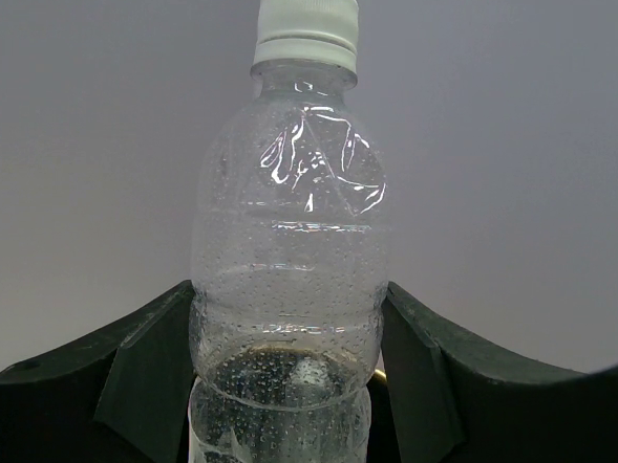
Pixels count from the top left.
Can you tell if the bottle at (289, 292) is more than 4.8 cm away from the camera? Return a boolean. true
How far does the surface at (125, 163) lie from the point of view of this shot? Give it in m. 0.488 m
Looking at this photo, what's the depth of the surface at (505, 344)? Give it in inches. 16.4 in
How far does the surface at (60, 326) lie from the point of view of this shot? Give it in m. 0.523 m
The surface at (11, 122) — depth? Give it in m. 0.380 m
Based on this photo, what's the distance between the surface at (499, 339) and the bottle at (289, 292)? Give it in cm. 37.8 cm
